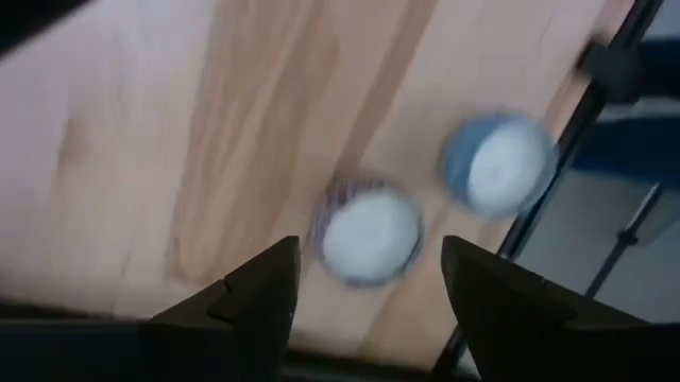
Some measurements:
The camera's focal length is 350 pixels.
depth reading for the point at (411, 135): 22.8 cm
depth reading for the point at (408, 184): 23.8 cm
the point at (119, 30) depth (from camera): 17.0 cm
